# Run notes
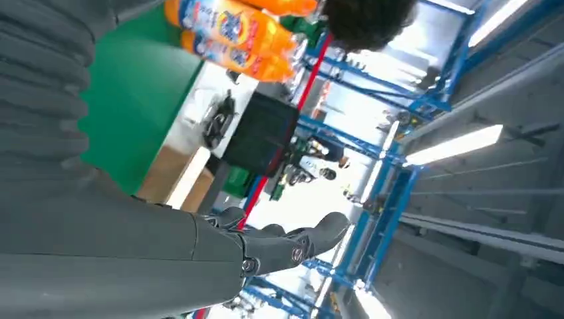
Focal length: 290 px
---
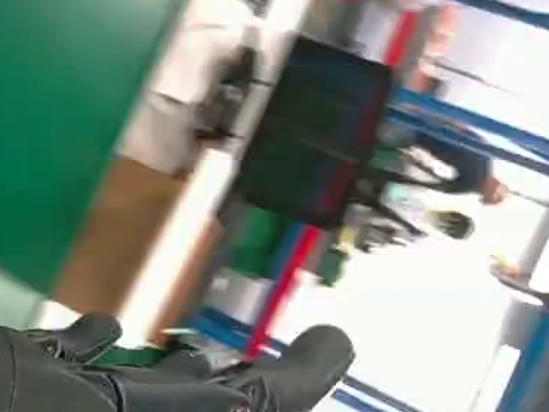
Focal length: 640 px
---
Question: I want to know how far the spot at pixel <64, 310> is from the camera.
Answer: Approx. 852 millimeters.

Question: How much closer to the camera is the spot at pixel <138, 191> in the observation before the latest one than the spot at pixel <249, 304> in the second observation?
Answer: 2226 millimeters.

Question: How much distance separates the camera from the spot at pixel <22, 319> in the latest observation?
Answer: Approx. 747 millimeters.

